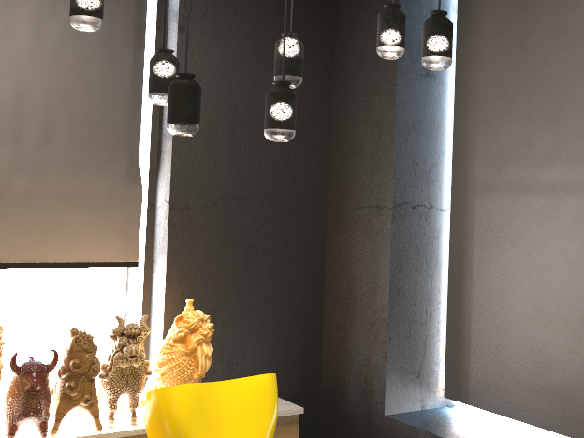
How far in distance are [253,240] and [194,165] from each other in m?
0.61

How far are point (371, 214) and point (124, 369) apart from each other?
1.69 metres

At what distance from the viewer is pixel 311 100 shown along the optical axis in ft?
17.5

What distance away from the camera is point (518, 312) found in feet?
15.0

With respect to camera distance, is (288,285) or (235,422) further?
(288,285)

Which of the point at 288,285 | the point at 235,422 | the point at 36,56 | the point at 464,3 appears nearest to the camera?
the point at 235,422

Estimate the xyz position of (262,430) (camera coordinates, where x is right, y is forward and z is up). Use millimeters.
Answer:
(-135, 3971, -987)

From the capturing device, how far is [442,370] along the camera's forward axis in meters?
5.10

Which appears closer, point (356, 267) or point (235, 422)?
point (235, 422)

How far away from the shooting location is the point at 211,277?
16.5 ft

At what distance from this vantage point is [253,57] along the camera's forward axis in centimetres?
511

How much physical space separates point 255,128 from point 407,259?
1.24 meters

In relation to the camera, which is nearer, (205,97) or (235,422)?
(235,422)

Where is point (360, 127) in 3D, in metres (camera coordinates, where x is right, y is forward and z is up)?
(0.43, 5.15, 0.57)

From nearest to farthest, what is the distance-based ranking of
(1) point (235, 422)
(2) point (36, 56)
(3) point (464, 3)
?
(1) point (235, 422)
(2) point (36, 56)
(3) point (464, 3)

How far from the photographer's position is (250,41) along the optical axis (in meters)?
5.10

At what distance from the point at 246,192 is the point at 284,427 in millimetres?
1407

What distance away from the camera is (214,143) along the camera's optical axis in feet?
16.4

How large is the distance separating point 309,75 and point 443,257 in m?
1.45

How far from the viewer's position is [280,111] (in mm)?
3157

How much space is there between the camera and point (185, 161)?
16.1 ft

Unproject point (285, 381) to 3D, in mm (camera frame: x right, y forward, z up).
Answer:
(-35, 5328, -1025)

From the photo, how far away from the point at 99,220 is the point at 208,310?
2.71ft
